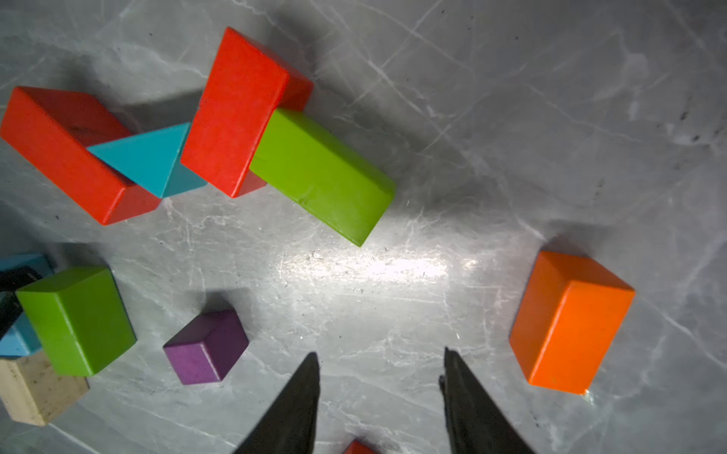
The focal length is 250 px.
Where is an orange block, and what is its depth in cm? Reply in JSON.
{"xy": [576, 300], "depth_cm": 11.6}
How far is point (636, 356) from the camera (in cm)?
15.4
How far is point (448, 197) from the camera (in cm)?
13.8
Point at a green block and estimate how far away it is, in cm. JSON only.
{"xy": [314, 169], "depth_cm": 11.2}
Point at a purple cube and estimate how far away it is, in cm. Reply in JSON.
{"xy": [203, 350], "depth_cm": 15.2}
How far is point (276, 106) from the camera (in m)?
0.107
